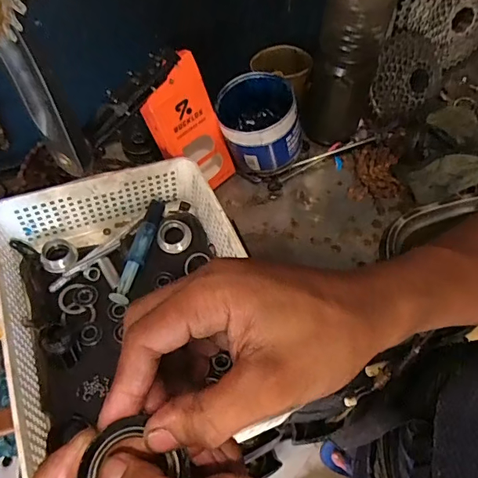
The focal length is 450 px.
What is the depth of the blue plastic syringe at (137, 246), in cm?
55.2
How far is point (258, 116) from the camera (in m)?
0.554
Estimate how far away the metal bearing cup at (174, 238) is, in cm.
57.4
